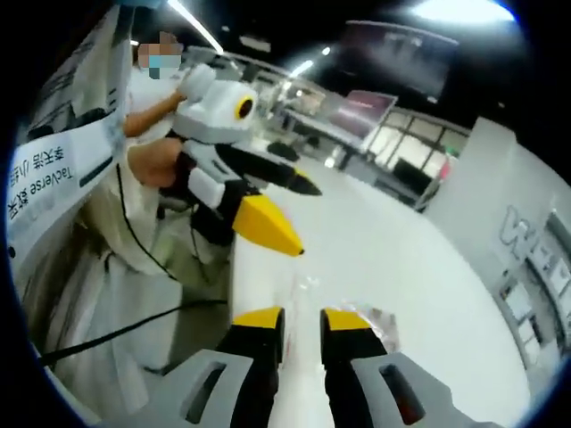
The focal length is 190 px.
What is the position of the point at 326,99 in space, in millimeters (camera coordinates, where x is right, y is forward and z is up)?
(779, 4337, 3346)

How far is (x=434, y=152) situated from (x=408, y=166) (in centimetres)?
73.9

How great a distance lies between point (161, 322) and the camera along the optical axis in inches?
7.31

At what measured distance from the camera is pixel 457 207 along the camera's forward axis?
1.975m

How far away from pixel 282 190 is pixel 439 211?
2840mm

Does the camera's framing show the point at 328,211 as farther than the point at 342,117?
No

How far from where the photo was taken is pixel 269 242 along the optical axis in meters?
0.138

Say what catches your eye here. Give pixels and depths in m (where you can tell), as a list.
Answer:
- black cable (140, 324)
- table (401, 259): 0.337 m

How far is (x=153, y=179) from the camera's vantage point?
150 mm

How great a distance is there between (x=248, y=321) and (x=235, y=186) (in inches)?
3.61

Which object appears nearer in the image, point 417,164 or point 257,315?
point 257,315

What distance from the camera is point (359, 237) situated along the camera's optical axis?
0.321 metres

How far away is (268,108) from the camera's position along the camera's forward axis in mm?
4708

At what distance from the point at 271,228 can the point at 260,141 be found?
1.701ft

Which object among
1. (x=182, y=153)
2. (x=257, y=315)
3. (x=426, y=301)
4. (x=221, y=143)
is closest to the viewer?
(x=257, y=315)

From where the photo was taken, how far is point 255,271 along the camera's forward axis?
0.547 feet

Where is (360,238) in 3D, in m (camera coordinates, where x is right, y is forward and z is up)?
(0.113, 0.323, -0.030)

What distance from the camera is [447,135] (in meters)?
2.623
